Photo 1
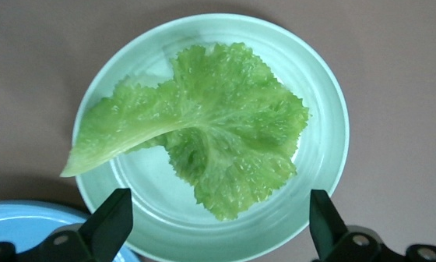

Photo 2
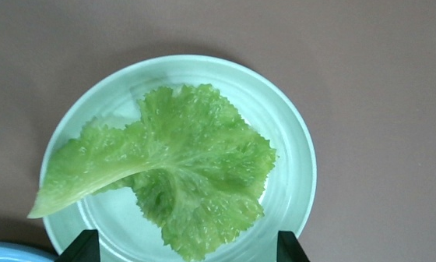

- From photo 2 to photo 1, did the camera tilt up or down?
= down
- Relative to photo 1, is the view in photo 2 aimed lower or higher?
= higher
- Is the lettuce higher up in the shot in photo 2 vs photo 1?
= no
